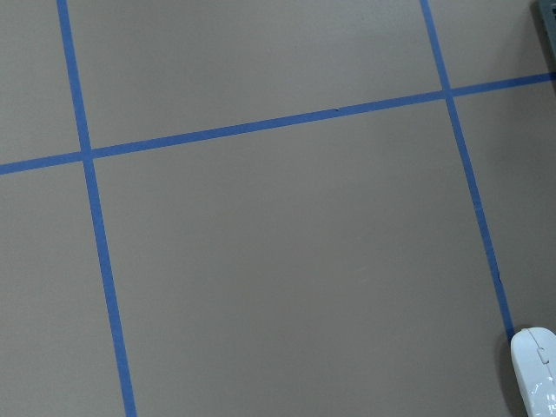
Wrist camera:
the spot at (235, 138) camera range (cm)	43.4
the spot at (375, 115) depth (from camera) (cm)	45.4
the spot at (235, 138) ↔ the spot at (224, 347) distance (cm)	21.7
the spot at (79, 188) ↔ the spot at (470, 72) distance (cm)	45.4
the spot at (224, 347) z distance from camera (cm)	40.6
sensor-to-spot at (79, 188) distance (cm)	41.0
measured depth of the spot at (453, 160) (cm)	45.7
